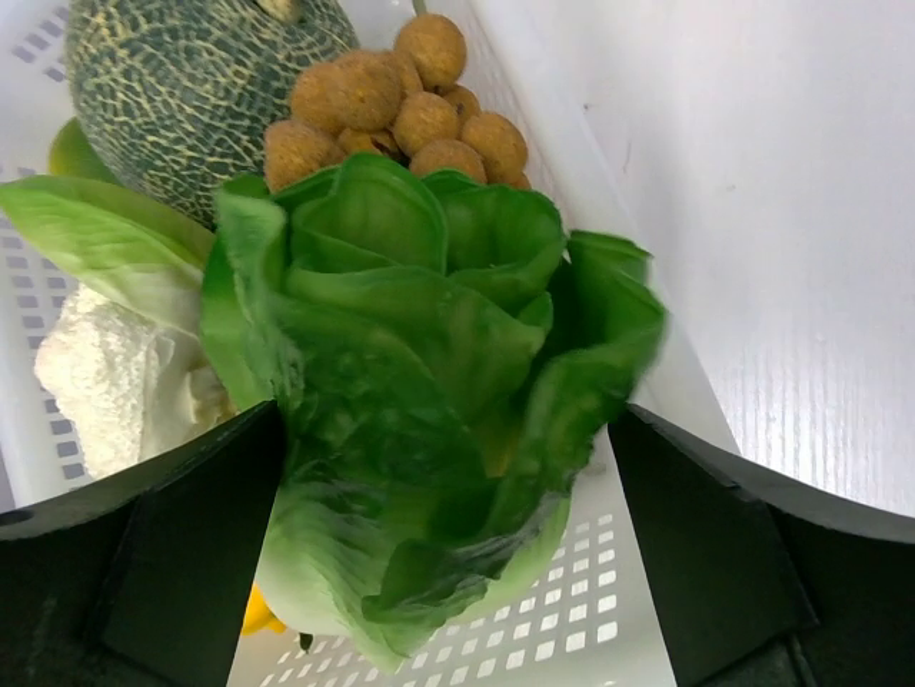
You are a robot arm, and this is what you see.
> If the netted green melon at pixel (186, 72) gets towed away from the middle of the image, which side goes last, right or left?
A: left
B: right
B
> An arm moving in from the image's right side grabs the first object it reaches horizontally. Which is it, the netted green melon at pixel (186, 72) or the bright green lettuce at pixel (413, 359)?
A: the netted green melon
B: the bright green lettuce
B
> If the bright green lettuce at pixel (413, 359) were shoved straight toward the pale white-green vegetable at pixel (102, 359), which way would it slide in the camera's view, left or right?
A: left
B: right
A
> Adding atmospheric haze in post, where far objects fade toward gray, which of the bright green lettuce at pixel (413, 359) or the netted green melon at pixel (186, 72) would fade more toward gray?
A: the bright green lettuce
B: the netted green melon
B
